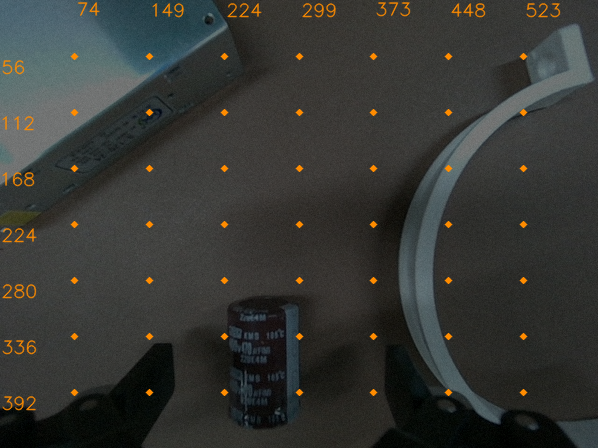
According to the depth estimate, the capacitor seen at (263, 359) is 13.9 cm from the camera.
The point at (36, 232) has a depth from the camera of 16.4 cm.
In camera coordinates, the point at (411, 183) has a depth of 16.6 cm.
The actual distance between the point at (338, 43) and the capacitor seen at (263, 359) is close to 14.1 cm.
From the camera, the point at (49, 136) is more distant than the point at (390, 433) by 4.1 cm.
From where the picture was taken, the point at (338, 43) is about 16.5 cm away.
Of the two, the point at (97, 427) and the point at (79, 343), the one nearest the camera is the point at (97, 427).
